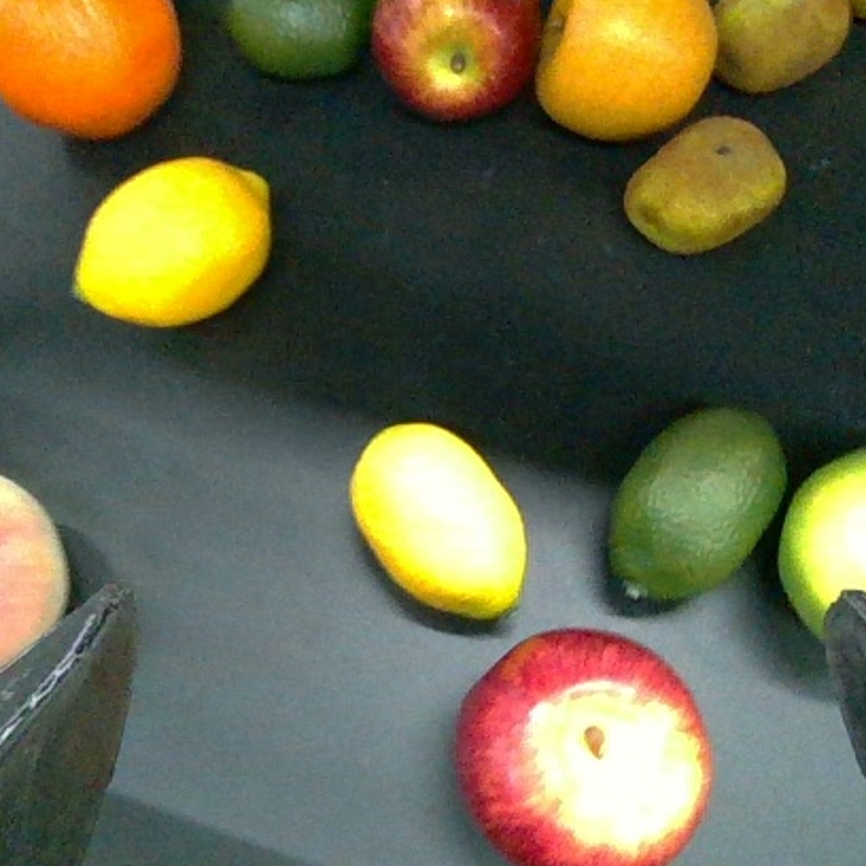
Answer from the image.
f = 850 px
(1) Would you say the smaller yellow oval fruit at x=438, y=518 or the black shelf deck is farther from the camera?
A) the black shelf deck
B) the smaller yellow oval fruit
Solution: A
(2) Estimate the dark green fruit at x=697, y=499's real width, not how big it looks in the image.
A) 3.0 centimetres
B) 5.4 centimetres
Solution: B
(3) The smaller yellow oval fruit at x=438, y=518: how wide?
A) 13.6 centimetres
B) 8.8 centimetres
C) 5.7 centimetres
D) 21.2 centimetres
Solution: C
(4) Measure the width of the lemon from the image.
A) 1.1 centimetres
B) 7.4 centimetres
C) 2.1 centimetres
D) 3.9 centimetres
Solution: B
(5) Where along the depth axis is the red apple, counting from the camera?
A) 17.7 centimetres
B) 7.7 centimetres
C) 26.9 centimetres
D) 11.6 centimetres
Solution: C
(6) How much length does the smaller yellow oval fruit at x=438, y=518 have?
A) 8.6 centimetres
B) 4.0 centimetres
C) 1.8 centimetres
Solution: A
